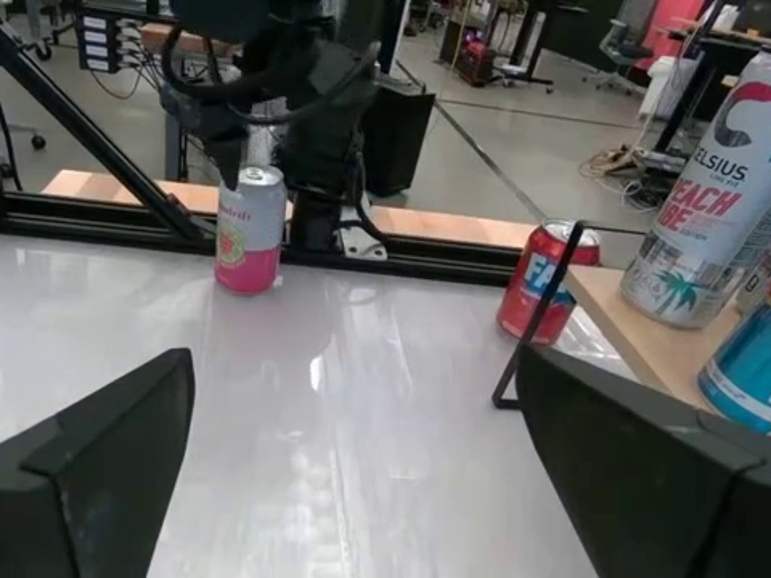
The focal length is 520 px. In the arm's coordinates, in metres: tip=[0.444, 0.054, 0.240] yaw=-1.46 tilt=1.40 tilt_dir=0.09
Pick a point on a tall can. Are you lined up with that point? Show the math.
Tall can: pixel (718, 177)
Spot straight below the gripper: below the image
Offset right in the image ≈ 0.213 m
Offset up in the image ≈ 0.189 m
Image right, in the arm's axes = (cos(yaw), sin(yaw)) = (cos(-1.46), sin(-1.46)) = (0.111, -0.994)
Image up, in the arm's axes = (-sin(yaw), cos(yaw)) = (0.994, 0.111)
Move = offset right * image right + offset up * image up = 0.213 * (0.111, -0.994) + 0.189 * (0.994, 0.111) = (0.212, -0.191) m
New position = tip + move = (0.444, 0.054) + (0.212, -0.191) = (0.656, -0.137) m
Length of the move = sqrt(0.212^2 + (-0.191)^2) = 0.285 m
Lined up (within 0.02 m)? 0.285 >= 0.02, so no
